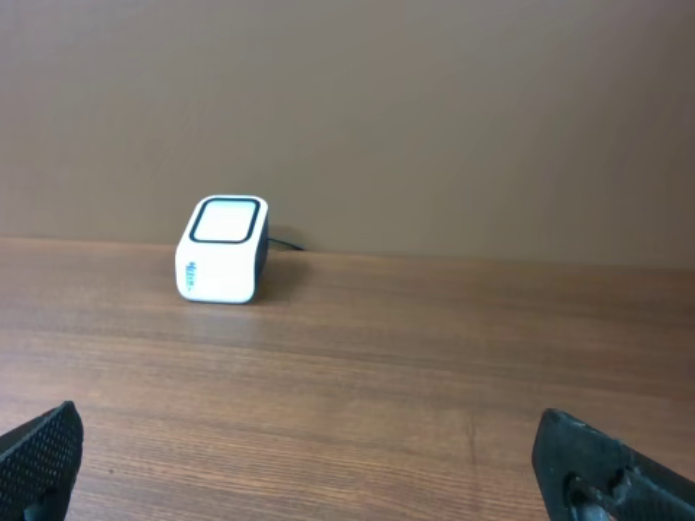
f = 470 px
pixel (206, 378) camera distance (meters):
0.398
pixel (104, 203) depth value (meters):
0.649
pixel (572, 236) range from camera (meters):
0.611
sensor-to-pixel (485, 465) distance (meters):
0.327
pixel (497, 212) depth from viewpoint (meters):
0.607
